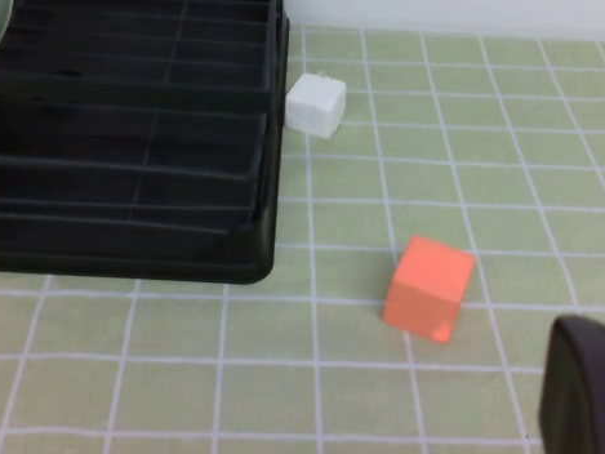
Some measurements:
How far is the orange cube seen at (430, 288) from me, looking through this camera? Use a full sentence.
The orange cube seen at (430, 288) appears at a camera distance of 16.3 inches.
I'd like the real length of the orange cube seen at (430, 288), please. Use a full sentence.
The longest measurement of the orange cube seen at (430, 288) is around 2.1 inches.
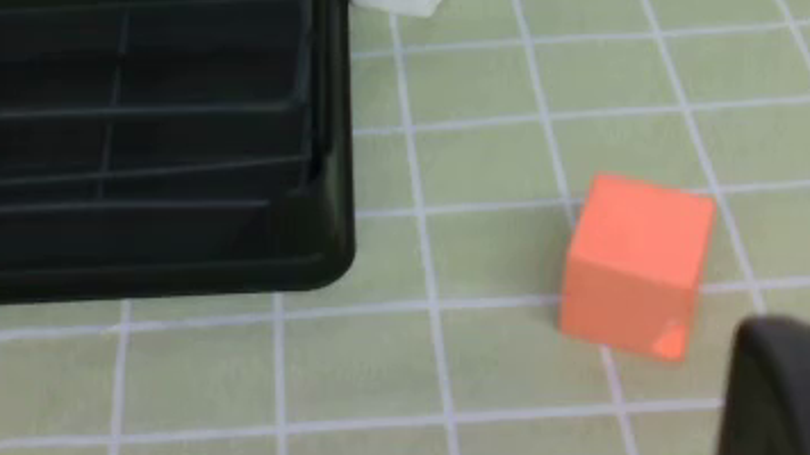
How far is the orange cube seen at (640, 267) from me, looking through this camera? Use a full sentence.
The orange cube seen at (640, 267) appears at a camera distance of 16.1 inches.
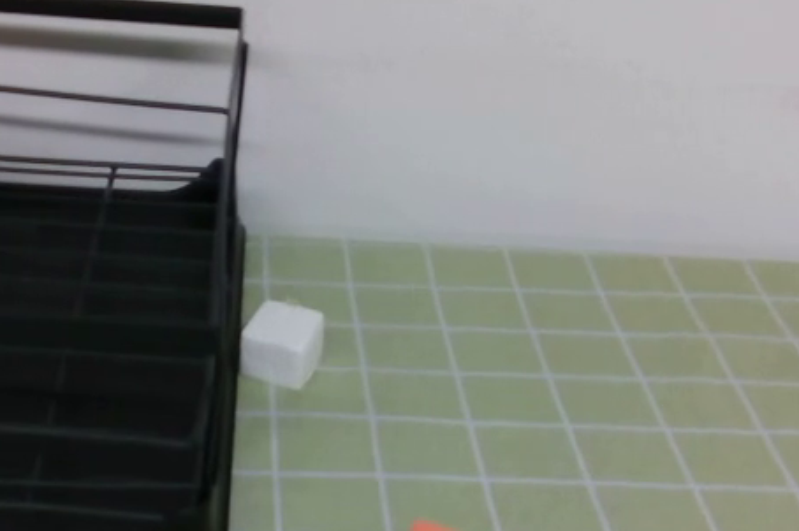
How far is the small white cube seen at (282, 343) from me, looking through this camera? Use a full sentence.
The small white cube seen at (282, 343) appears at a camera distance of 22.1 inches.
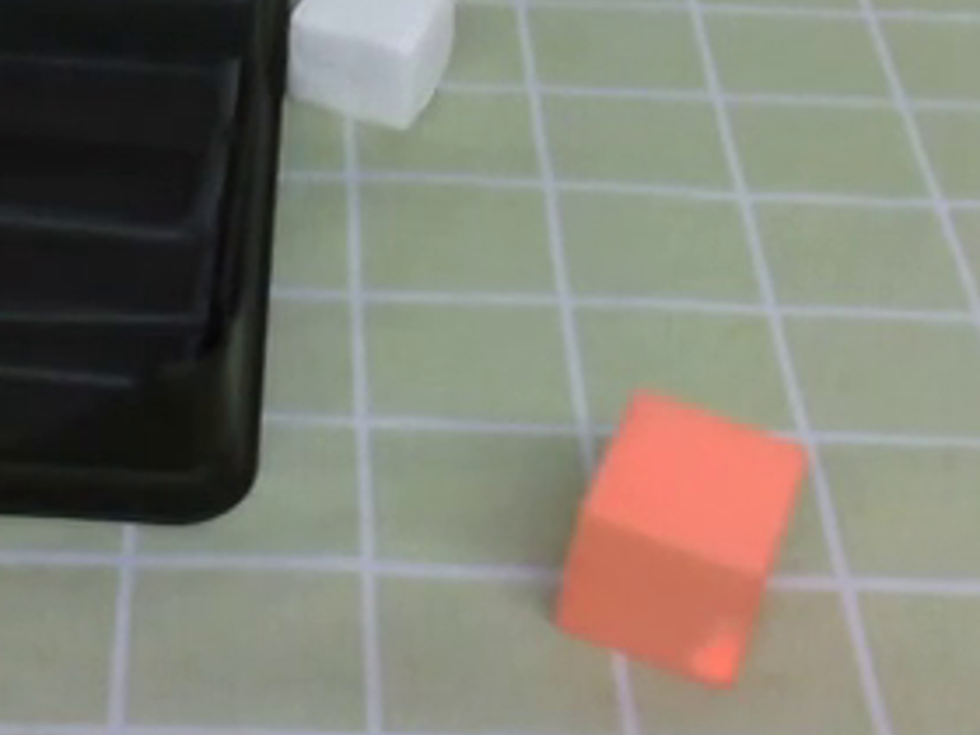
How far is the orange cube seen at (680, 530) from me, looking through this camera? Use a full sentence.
The orange cube seen at (680, 530) appears at a camera distance of 16.3 inches.
